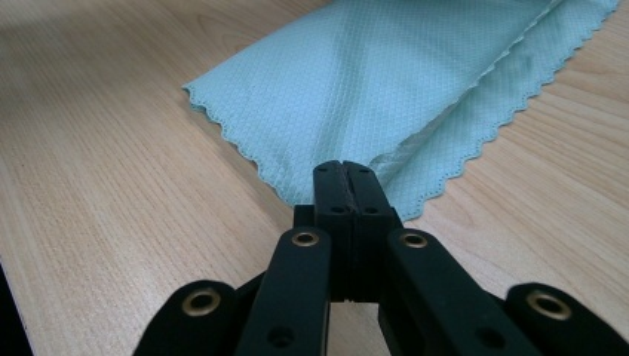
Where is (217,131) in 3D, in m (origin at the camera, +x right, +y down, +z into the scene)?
(-0.045, -0.022, 0.150)

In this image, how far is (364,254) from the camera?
0.077 metres

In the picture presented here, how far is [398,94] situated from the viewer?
14.8 centimetres

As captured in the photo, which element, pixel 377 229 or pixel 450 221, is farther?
pixel 450 221

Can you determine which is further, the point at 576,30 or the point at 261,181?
the point at 576,30

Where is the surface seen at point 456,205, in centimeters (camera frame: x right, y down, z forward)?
(5.5, 1.1, 12.4)

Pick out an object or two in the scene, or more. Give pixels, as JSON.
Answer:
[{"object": "cloth", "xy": [370, 82]}]

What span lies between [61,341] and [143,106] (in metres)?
0.106

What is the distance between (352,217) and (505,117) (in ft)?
0.372

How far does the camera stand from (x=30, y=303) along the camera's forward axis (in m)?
0.107

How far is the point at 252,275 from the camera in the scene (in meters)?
0.111

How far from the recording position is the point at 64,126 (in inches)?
6.07

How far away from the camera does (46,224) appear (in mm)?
124

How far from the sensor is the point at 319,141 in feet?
0.389

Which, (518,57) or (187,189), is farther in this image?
(518,57)

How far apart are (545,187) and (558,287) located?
4.1cm

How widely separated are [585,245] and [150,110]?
0.628 ft

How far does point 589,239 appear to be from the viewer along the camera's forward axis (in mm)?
115
